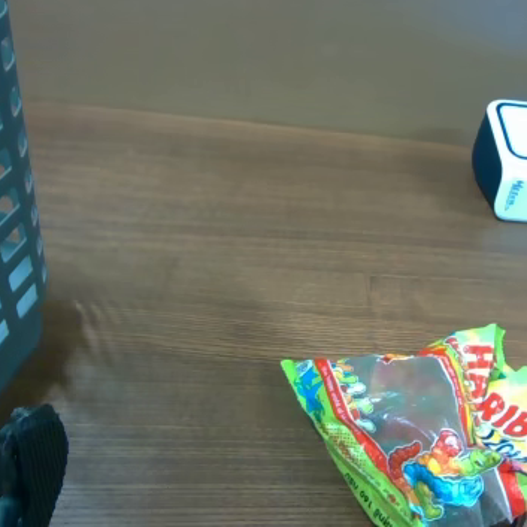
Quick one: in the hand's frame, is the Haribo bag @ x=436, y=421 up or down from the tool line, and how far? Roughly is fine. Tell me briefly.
The gripper should go 0.13 m down.
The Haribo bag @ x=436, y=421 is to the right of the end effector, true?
yes
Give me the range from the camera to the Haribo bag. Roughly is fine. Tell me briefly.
0.27 m.
